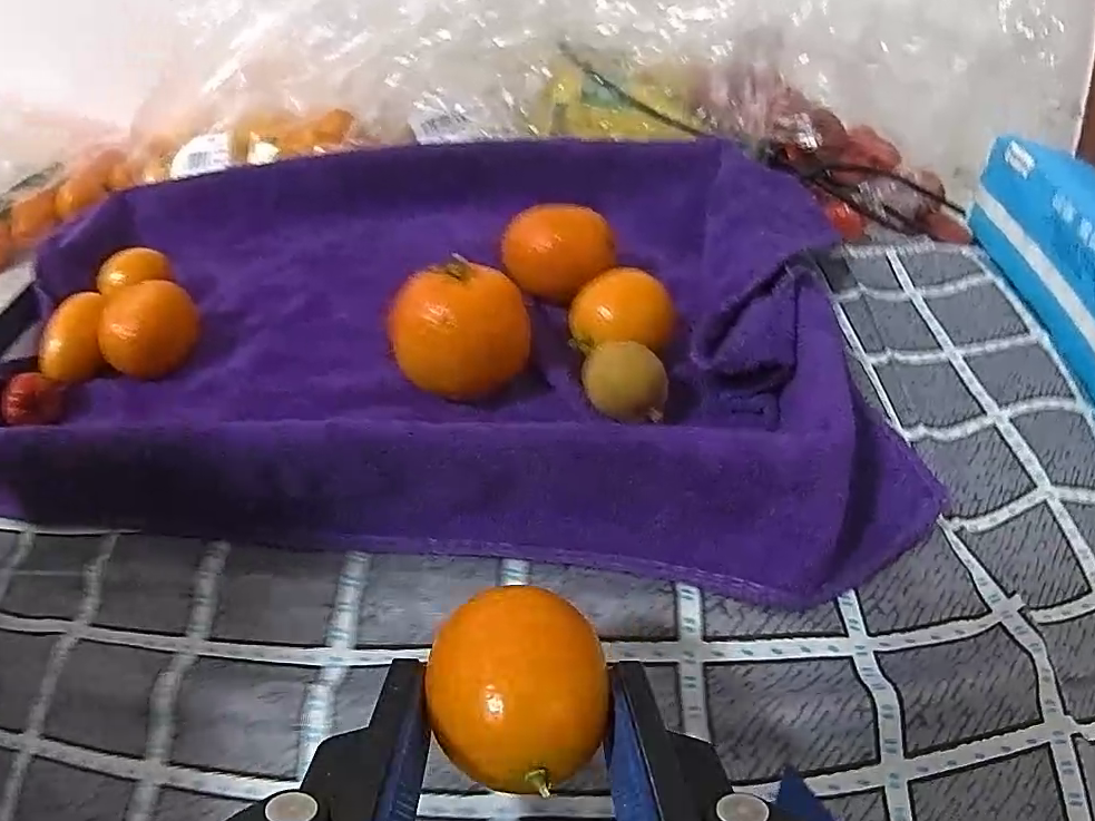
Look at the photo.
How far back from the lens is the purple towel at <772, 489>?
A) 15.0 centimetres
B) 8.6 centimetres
A
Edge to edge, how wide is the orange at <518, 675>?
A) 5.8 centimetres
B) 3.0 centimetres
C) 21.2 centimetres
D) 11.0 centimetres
B
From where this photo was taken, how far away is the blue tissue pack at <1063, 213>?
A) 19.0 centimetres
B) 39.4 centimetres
A
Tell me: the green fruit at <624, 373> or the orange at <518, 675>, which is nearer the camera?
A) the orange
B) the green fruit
A
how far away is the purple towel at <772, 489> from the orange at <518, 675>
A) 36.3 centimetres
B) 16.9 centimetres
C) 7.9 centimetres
C
